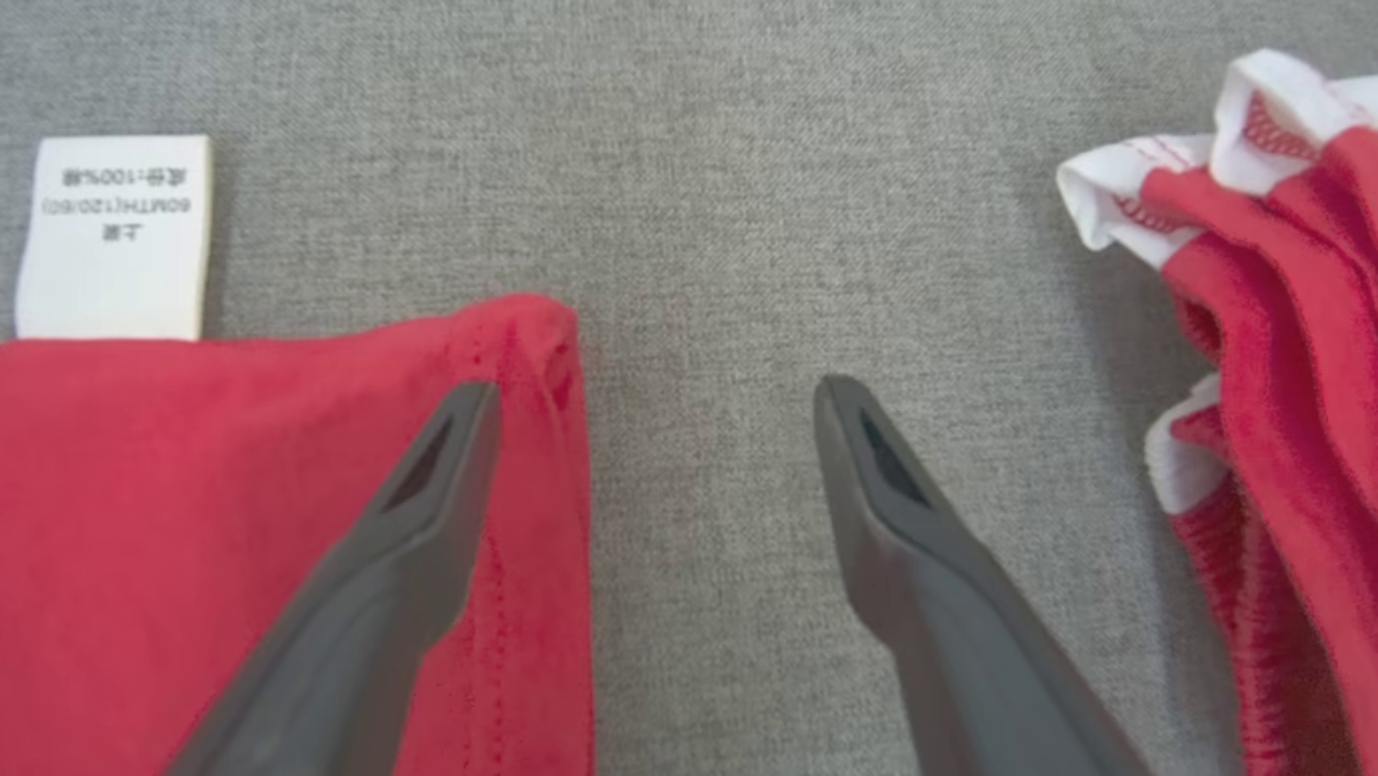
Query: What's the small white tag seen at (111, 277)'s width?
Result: 28 mm
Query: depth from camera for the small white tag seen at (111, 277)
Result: 119 mm
